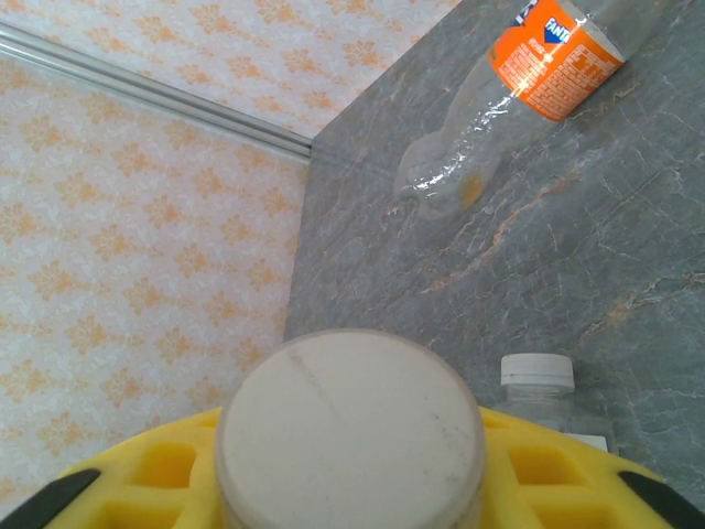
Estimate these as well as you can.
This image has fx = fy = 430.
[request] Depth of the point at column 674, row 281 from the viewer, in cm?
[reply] 22.5 cm.
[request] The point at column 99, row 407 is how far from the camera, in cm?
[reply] 63.4 cm.
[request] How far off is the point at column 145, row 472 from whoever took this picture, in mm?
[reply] 64 mm.
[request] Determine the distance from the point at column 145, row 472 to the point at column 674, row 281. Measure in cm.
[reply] 25.7 cm.
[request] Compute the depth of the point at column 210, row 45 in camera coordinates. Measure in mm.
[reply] 605 mm.
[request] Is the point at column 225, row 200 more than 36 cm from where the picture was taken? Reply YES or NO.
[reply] YES.
